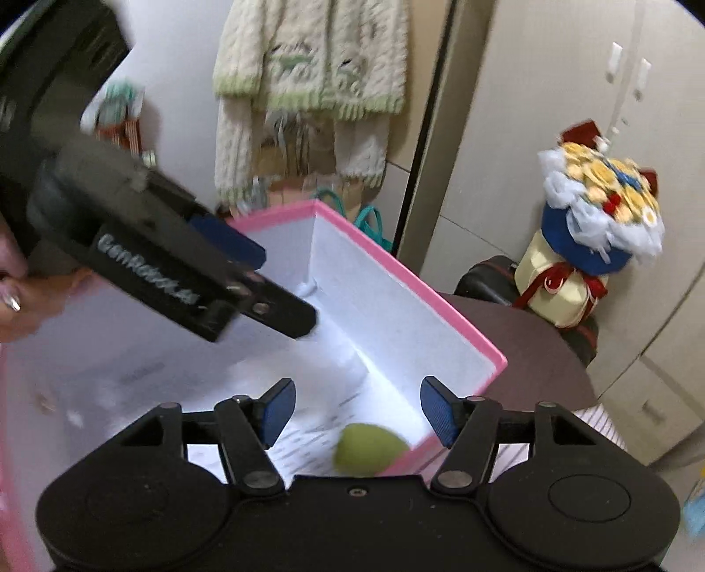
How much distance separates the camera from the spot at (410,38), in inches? It's about 29 in away.
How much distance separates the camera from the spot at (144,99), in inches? It's about 35 in away.
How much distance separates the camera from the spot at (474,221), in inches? It's about 33 in away.
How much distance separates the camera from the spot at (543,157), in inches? It's about 17 in away.
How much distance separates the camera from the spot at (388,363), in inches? It's about 11 in away.
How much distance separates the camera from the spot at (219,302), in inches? It's about 4 in away.
